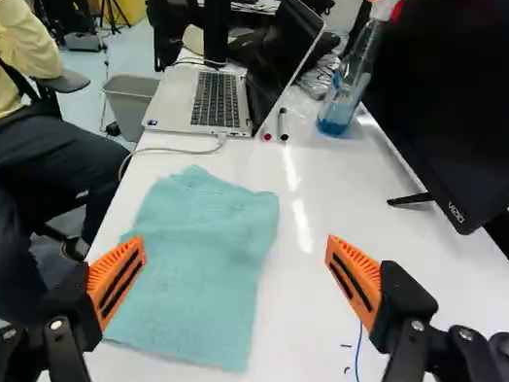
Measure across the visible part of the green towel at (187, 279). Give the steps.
Actual size ≈ 23.9 cm
Edge pixels: (170, 357), (212, 175)
Size in the image = sqrt((212 - 170)^2 + (357 - 175)^2) = 187 px
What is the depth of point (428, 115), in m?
0.366
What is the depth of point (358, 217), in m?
0.367
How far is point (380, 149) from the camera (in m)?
0.507
